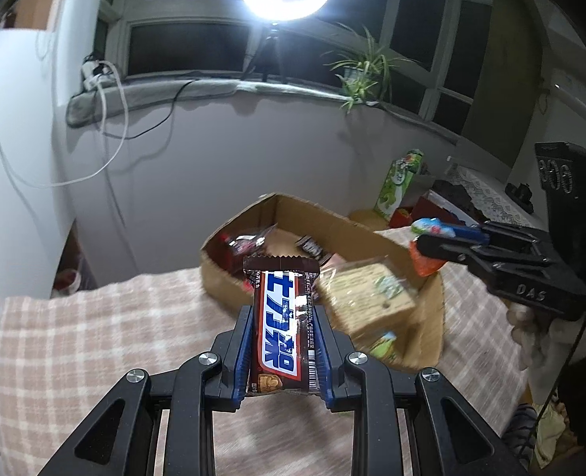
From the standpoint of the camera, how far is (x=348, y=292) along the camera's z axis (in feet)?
0.826

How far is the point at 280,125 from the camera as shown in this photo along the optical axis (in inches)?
24.32

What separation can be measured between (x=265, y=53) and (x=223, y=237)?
57.8cm

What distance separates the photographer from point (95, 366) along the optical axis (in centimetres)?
15.3

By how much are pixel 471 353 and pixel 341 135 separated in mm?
688

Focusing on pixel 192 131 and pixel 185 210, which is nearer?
pixel 192 131

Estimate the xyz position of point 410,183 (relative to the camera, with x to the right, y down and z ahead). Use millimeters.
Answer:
(460, -217, 857)

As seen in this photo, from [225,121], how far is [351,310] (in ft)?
1.745

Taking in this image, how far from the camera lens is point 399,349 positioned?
0.244 meters

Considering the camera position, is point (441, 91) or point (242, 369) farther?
point (441, 91)

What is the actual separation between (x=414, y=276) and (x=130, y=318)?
1.183 feet

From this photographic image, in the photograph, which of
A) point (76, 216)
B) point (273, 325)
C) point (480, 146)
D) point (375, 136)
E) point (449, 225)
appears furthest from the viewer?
point (480, 146)

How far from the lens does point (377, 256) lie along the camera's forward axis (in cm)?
32.4

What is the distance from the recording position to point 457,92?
1.474 meters

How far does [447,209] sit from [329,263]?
2.643 feet

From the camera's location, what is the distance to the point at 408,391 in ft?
0.206

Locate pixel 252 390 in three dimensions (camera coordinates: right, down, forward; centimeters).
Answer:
(-1.6, 6.3, 8.5)

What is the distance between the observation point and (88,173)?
438mm

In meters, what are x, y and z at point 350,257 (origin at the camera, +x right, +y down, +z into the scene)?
(0.082, 0.028, 0.344)

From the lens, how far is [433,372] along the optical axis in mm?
64

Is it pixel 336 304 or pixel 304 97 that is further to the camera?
pixel 304 97

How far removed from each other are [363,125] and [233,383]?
827 mm

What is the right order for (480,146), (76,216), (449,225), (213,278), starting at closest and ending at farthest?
(449,225) < (213,278) < (76,216) < (480,146)
